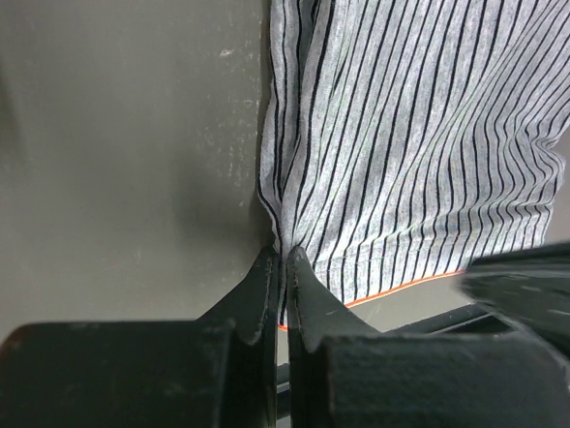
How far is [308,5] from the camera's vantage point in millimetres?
114

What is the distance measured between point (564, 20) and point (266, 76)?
0.441 ft

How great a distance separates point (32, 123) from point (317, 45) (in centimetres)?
8.7

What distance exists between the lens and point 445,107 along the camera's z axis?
0.153 metres

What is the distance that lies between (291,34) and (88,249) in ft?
0.311

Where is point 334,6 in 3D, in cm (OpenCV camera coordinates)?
(1.5, -6.4, 11.4)

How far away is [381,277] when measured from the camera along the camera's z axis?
0.175 meters

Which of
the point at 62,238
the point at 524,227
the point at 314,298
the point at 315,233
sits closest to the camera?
the point at 314,298

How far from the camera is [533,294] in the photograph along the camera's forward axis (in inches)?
5.40

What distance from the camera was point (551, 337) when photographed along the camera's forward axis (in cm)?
14.1

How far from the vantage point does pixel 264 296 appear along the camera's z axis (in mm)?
94

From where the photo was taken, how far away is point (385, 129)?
14.7 centimetres

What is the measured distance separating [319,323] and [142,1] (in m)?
0.094

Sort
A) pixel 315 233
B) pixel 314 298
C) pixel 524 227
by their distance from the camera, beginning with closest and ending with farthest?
1. pixel 314 298
2. pixel 315 233
3. pixel 524 227

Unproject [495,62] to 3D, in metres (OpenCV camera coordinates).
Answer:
(0.086, -0.062, 0.152)

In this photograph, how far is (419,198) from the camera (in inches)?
6.65

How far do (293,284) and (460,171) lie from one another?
11.1cm

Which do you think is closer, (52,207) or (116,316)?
(52,207)

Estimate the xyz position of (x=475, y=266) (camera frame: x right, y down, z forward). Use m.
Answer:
(0.077, 0.021, 0.154)

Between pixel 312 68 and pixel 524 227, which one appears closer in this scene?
pixel 312 68

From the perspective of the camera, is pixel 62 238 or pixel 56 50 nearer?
pixel 56 50

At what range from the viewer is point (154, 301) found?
14.1cm

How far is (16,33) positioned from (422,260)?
6.79 inches
